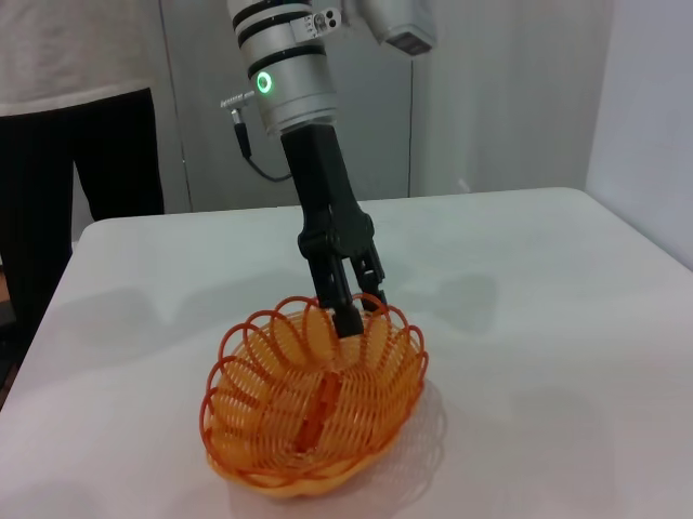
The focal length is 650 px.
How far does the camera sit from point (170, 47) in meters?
1.43

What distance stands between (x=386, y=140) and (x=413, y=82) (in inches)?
6.25

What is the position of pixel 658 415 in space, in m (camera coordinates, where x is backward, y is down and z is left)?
(-0.471, 0.110, -0.217)

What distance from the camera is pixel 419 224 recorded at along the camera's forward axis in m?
0.75

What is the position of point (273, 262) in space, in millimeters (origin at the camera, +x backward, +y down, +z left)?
(-657, 1, 81)

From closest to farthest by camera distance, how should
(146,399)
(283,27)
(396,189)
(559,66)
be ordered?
1. (283,27)
2. (146,399)
3. (559,66)
4. (396,189)

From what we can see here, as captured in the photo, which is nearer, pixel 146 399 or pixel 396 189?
pixel 146 399

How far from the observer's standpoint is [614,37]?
0.77m

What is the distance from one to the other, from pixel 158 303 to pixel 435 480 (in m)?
0.30

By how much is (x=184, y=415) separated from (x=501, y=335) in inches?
10.40

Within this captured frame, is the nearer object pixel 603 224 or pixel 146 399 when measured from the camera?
pixel 146 399

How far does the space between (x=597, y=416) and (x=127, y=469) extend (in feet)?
1.04

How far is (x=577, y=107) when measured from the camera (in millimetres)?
855

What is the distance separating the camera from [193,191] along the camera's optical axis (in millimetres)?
1598

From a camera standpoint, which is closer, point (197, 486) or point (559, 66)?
point (197, 486)

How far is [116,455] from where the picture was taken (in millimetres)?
421

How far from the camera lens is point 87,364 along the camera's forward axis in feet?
1.65

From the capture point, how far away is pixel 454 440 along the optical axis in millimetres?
441

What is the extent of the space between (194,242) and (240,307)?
14.2cm

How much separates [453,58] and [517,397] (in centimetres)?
92.2

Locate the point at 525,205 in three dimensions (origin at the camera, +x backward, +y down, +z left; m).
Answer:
(-0.803, -0.068, -0.210)

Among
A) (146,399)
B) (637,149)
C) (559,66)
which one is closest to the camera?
(146,399)

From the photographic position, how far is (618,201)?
0.79 metres
